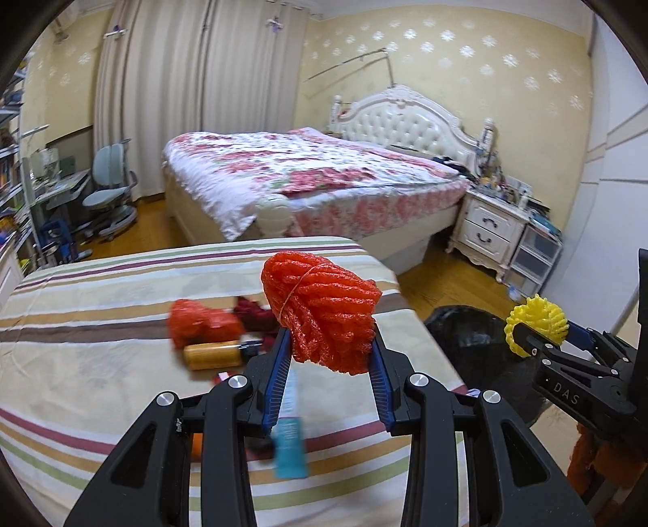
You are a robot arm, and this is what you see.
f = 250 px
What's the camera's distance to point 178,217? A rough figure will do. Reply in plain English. 1.7 m from the camera.
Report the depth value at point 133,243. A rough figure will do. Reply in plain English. The camera is 1.5 m from point 133,243.
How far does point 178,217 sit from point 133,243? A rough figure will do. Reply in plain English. 0.4 m or so.
